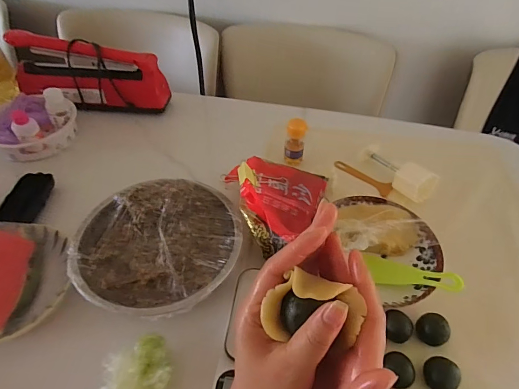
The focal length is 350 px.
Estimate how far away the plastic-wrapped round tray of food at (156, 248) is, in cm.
48.5
